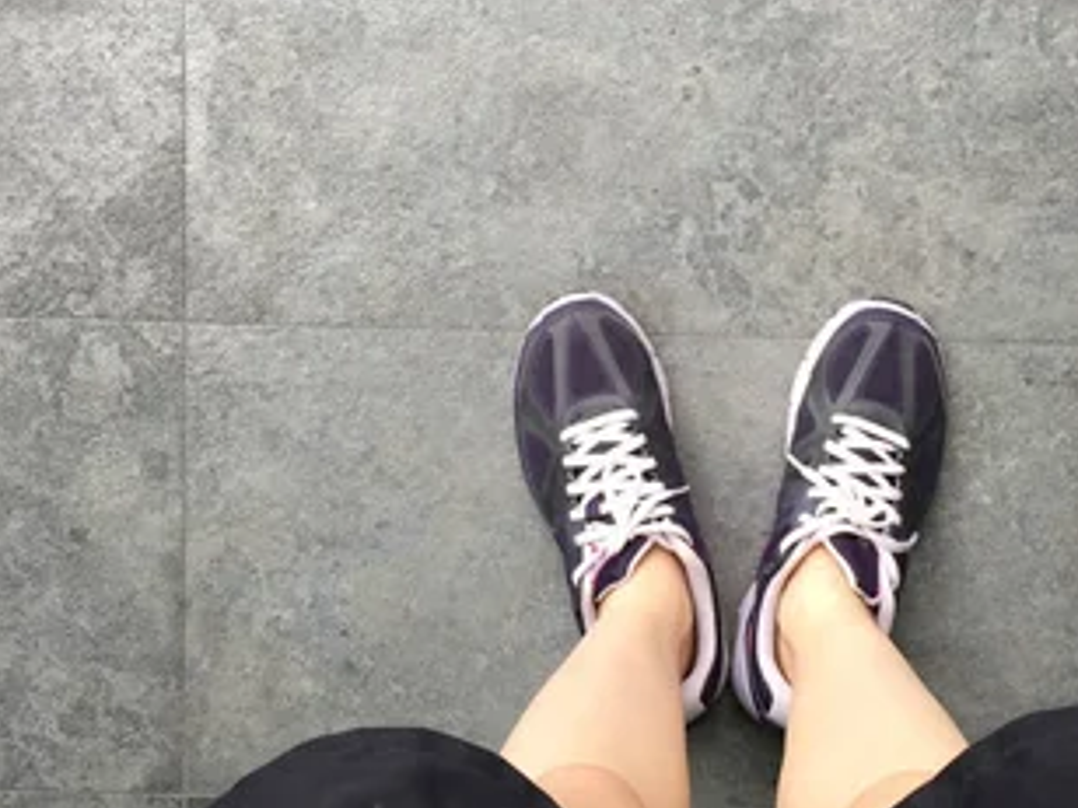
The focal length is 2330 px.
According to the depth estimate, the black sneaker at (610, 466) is 1.39 m from the camera.
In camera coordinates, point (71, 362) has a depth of 1.40 m.
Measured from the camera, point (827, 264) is 1.40 m away.
